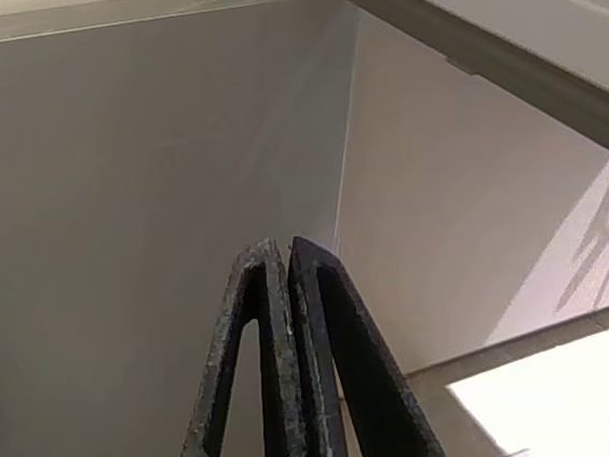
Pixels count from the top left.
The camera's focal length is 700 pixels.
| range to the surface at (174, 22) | 24 inches |
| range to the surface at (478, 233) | 45 inches |
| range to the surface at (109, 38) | 23 inches |
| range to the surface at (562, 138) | 43 inches |
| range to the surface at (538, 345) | 59 inches |
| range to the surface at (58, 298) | 27 inches |
